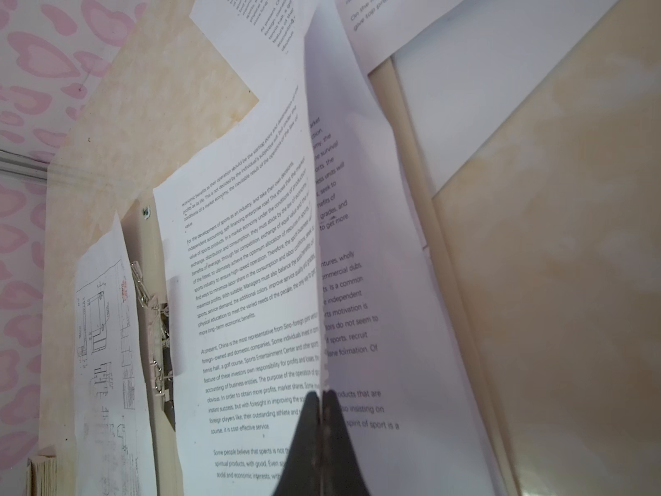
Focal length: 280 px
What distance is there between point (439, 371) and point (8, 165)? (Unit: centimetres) I get 83 cm.
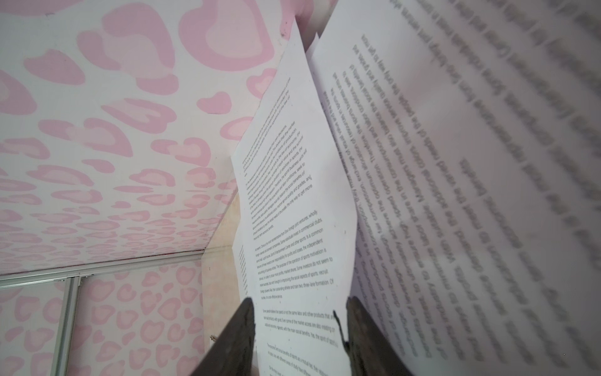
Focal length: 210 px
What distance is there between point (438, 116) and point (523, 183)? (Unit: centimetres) I get 3 cm.
